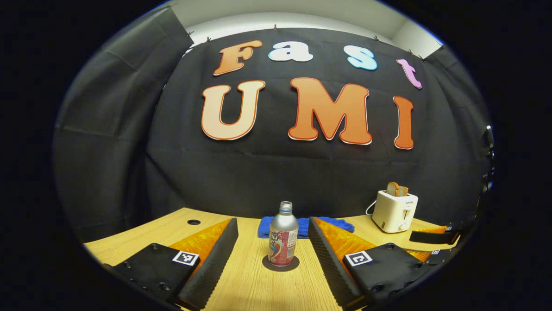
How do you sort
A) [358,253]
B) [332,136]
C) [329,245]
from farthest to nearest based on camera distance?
1. [332,136]
2. [329,245]
3. [358,253]

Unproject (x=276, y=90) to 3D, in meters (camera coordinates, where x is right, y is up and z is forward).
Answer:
(0.005, 0.328, 0.604)

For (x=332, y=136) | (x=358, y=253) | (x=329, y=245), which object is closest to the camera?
(x=358, y=253)

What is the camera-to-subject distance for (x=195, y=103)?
0.64 metres

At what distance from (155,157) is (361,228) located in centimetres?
102.8

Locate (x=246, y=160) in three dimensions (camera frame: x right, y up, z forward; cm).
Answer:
(-11.9, -2.3, 58.0)

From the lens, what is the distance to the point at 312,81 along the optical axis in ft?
1.93

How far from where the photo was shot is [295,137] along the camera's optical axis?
0.57 meters

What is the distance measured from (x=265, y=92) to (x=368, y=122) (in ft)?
1.64

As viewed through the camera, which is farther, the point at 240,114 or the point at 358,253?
the point at 240,114

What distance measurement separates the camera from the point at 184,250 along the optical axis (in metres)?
0.07

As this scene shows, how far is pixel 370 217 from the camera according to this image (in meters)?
0.57

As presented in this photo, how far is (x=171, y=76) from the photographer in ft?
2.23

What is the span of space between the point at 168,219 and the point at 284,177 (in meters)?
0.52

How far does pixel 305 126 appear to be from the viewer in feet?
1.87

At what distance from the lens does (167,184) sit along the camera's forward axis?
58.2 cm

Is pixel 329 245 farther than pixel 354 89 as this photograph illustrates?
No

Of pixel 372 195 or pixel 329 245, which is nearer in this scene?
pixel 329 245

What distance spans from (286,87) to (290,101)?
0.09 metres

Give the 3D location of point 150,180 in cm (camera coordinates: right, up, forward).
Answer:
(-65.3, -14.6, 55.9)

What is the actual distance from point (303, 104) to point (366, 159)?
15.77 inches

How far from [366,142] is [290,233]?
0.55m

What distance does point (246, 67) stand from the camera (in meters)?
0.66
